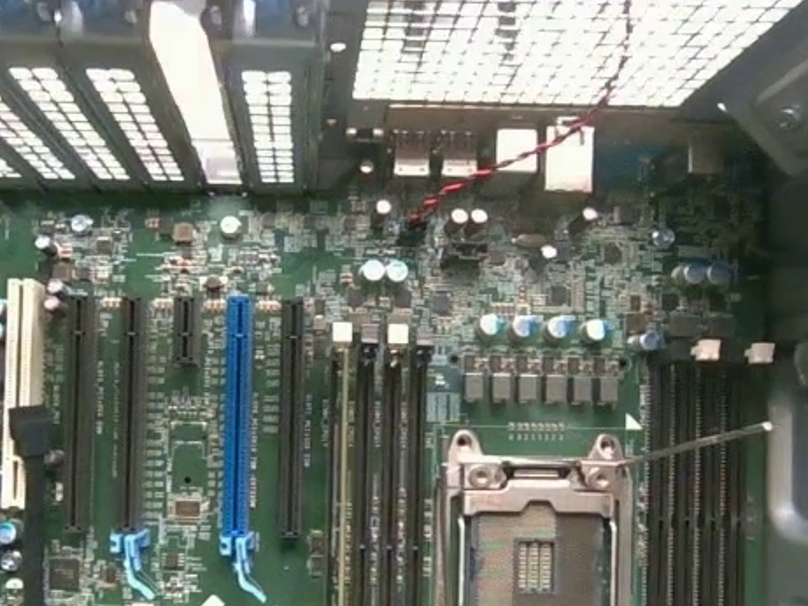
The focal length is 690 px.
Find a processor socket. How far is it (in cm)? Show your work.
Position in the image: (533, 531)
Endpoints: (435, 563), (631, 563)
Size in pixels = 631 − 435 = 196 px
True size ≈ 7.8 cm
Depth = focal length × true size / size in pixels = 690 × 7.8 / 196 = 27.5 cm
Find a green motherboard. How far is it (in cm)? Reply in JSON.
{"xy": [342, 258], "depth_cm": 27.2}
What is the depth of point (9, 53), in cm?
17.0
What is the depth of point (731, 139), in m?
0.253
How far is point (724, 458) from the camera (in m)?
0.270
